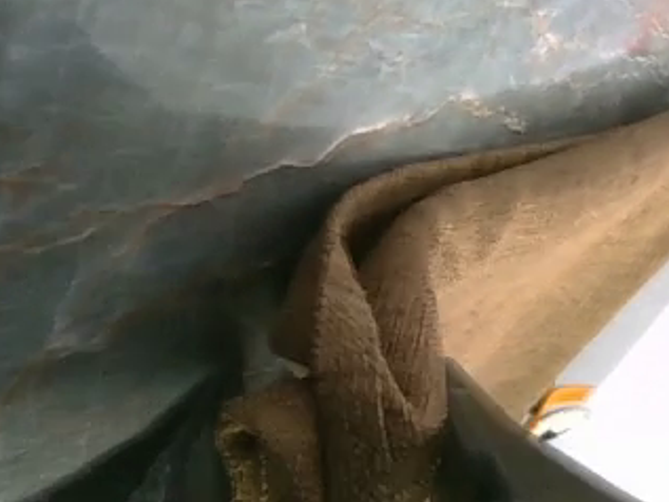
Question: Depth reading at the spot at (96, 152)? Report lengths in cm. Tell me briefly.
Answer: Approximately 9.0 centimetres.

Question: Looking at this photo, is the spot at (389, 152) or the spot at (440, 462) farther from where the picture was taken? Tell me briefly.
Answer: Farther: the spot at (389, 152)

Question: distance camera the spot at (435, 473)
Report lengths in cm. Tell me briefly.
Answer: It's 12.5 centimetres away.

